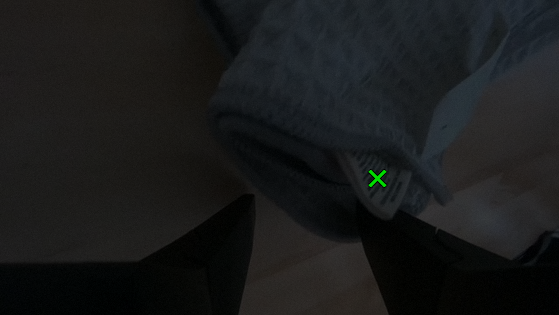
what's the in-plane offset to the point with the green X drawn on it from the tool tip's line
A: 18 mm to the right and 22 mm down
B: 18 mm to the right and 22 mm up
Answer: B
